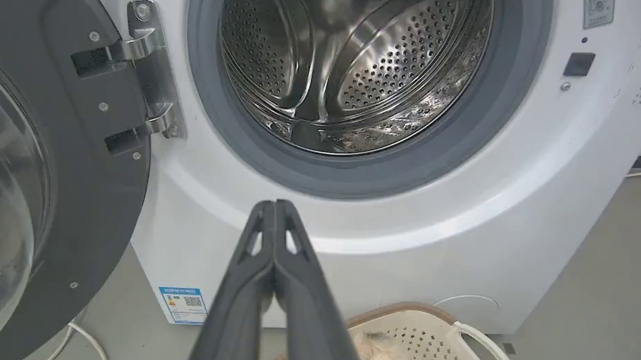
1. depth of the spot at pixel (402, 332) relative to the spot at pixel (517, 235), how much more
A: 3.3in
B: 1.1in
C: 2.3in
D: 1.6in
A
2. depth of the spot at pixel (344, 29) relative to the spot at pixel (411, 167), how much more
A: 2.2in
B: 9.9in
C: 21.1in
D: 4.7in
B
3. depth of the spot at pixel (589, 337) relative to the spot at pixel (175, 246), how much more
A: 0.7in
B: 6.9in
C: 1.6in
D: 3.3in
B
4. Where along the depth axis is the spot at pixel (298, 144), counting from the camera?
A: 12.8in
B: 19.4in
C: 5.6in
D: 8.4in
B
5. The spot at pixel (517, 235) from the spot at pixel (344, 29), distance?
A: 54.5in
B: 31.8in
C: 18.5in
C
